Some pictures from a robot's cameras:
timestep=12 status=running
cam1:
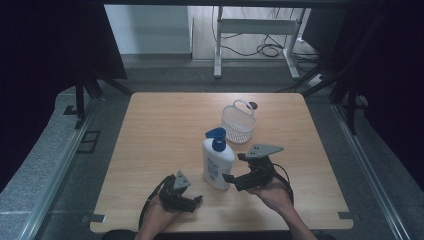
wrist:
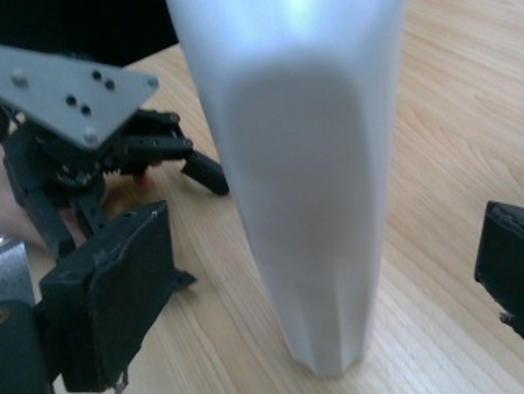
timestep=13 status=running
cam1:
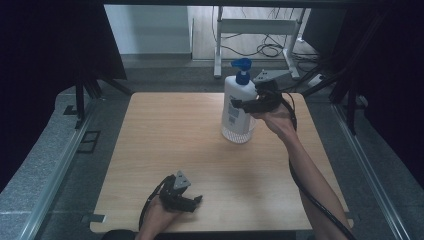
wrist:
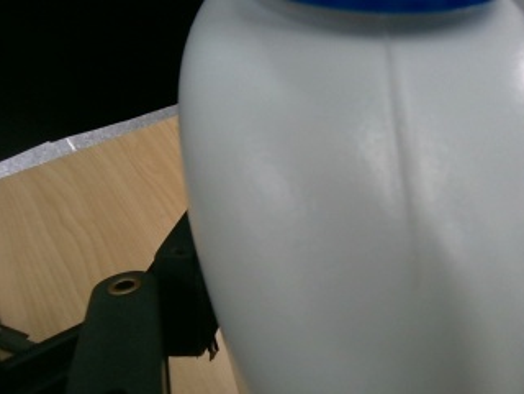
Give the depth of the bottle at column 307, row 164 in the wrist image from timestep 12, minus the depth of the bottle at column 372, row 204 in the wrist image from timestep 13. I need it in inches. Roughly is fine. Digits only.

1

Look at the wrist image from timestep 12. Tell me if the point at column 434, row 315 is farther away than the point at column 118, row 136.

No

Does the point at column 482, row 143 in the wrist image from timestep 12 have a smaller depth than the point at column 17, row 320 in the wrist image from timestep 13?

Yes

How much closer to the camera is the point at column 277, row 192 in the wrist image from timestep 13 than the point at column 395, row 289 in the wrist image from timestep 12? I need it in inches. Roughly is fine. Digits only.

6

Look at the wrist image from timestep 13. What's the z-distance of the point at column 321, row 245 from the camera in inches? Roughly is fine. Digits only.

2

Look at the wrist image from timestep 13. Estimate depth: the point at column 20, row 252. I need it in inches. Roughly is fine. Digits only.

16

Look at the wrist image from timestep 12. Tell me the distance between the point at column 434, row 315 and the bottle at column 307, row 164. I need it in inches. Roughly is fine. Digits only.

6

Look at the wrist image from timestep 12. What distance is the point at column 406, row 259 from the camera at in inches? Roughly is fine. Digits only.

9

